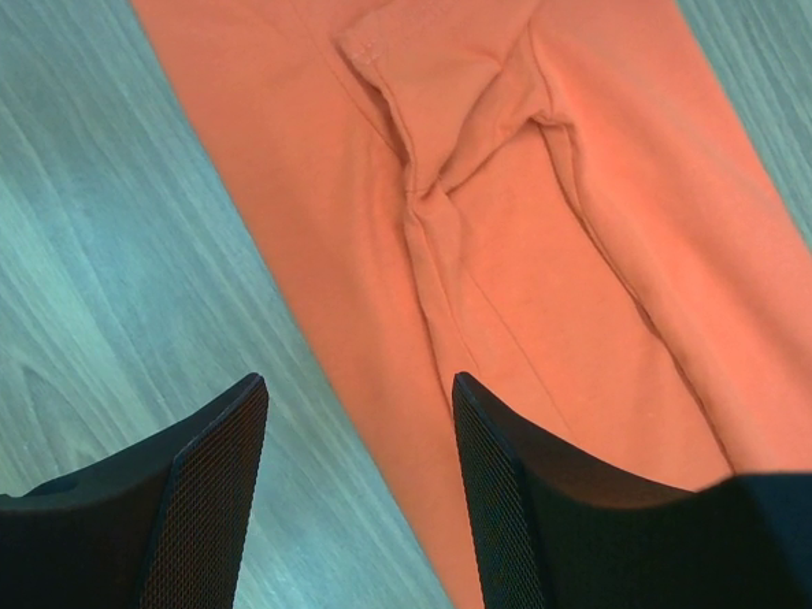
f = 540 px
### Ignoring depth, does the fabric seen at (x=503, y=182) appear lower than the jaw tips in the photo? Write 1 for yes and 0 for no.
0

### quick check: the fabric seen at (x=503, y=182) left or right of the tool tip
right

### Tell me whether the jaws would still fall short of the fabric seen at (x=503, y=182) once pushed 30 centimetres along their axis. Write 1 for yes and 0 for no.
0

